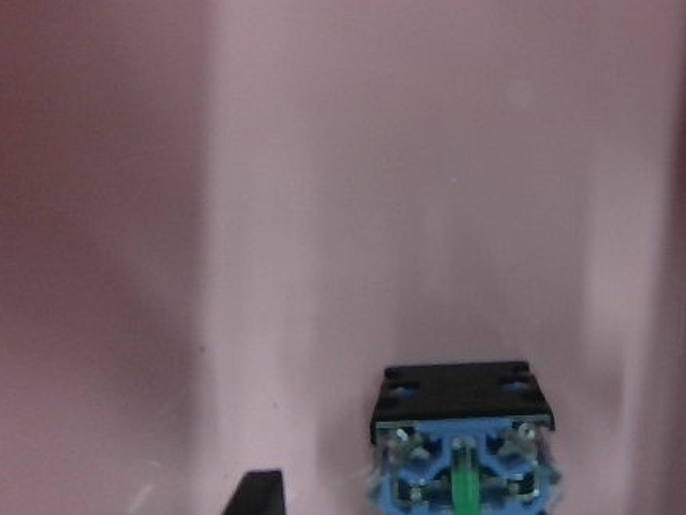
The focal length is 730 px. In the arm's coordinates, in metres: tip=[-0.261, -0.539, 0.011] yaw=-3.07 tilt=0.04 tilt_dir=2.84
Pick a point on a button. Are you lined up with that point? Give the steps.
Button: at (462, 485)
Where the gripper would land: (503, 482)
Offset right in the picture ≈ -0.010 m
Offset up in the picture ≈ 0.012 m
Picture right, in the arm's axes = (cos(yaw), sin(yaw)) = (cos(-3.07), sin(-3.07)) = (-0.997, -0.072)
Picture up, in the arm's axes = (-sin(yaw), cos(yaw)) = (0.072, -0.997)
Move = offset right × picture right + offset up × picture up = -0.010 × (-0.997, -0.072) + 0.012 × (0.072, -0.997) = (0.011, -0.011) m
Target = tip + move = (-0.261, -0.539) + (0.011, -0.011) = (-0.250, -0.550) m
Distance to move = √(0.011² + (-0.011)²) = 0.016 m
Lined up (within 0.02 m)? 0.016 < 0.02, so yes
